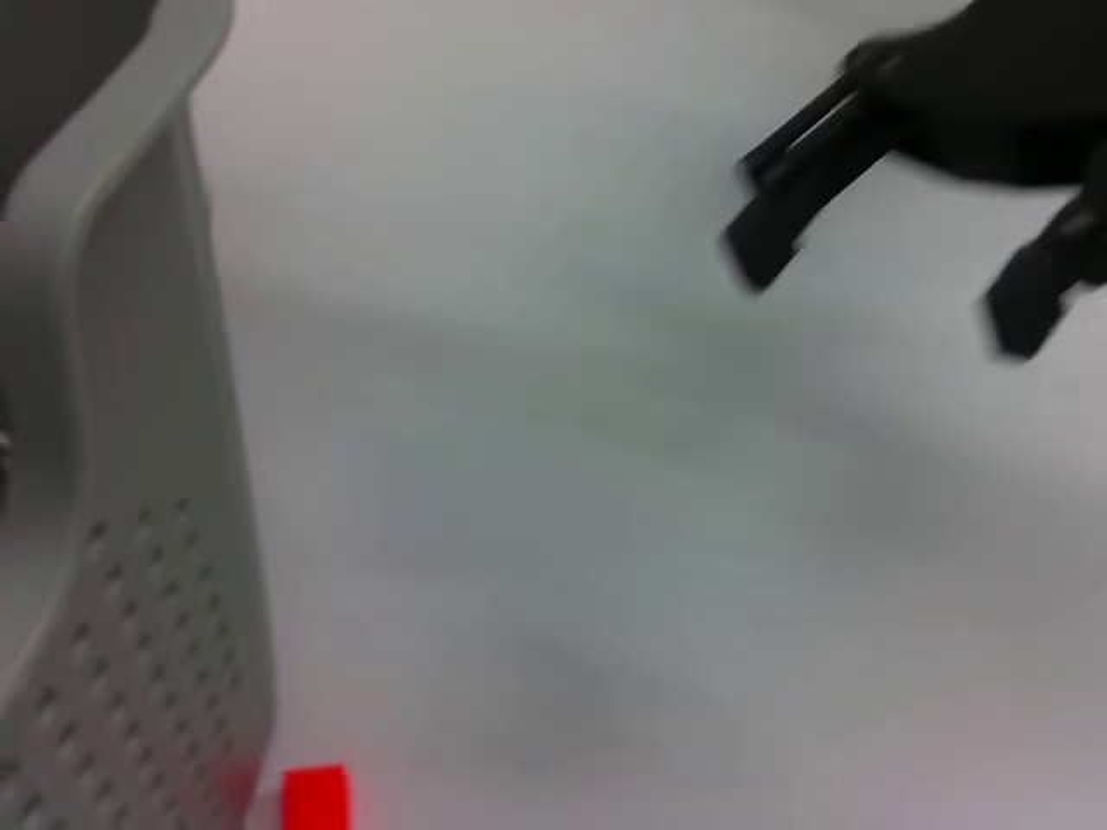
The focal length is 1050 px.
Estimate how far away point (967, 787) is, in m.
0.283
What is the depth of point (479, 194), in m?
0.437
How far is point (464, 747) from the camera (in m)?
0.279
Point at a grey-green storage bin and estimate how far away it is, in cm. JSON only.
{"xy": [135, 661], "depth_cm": 16.8}
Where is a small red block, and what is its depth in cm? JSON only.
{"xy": [317, 794], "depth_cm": 25.8}
